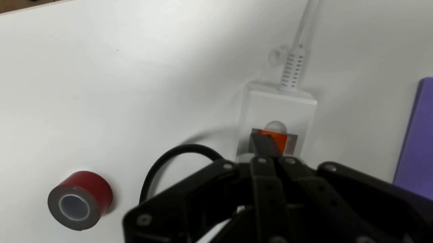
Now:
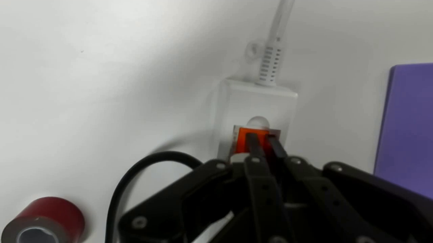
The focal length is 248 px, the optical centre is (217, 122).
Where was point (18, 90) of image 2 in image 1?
[68, 78]
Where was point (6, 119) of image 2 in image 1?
[57, 102]
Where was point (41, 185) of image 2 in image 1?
[81, 160]
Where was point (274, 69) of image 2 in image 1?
[295, 75]
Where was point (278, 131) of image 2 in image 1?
[296, 136]
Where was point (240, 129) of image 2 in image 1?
[259, 131]
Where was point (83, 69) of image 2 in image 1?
[122, 63]
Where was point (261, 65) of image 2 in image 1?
[284, 72]
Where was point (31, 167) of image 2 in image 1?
[74, 144]
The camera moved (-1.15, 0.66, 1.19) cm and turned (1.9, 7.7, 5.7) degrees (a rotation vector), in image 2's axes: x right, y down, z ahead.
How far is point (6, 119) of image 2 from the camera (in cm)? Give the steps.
Same point in image 1: (57, 102)
Lens distortion: small
With the camera's turn undone = (57, 102) rotated by (-1.9, -7.7, -5.7) degrees = (4, 128)
Disparity in y = 128 − 119 = 9 px, too small to triangulate
Depth by eye ≈ 18.9 cm
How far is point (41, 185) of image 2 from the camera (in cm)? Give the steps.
Same point in image 1: (81, 160)
Lens distortion: small
With the camera's turn undone = (81, 160) rotated by (-1.9, -7.7, -5.7) degrees = (38, 189)
Disparity in y = 189 − 185 = 4 px, too small to triangulate
Depth by eye ≈ 20.6 cm
